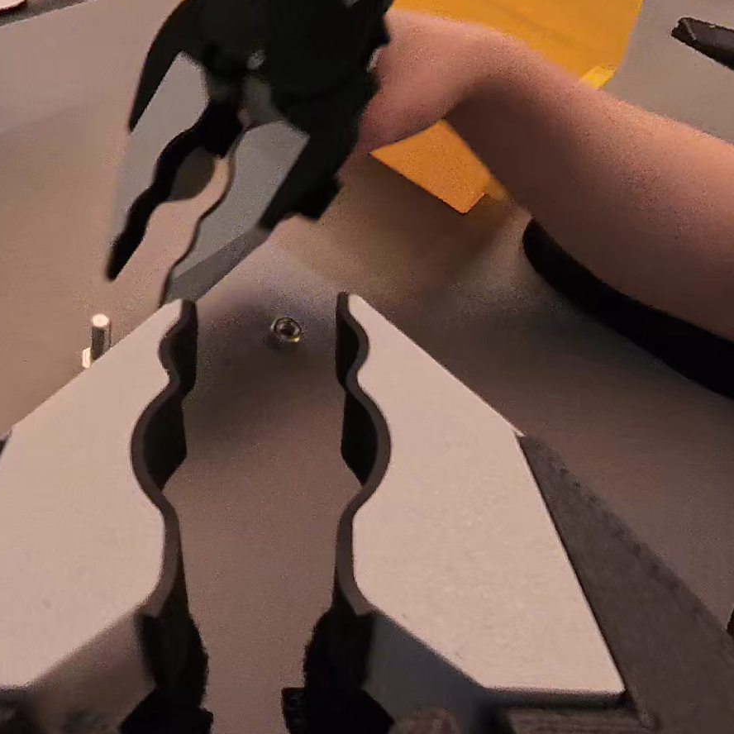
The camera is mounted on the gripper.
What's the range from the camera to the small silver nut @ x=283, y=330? 36.7 cm
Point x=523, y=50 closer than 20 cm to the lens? No
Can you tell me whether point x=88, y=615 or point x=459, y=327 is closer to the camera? Point x=88, y=615
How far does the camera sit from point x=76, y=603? 6.8 cm
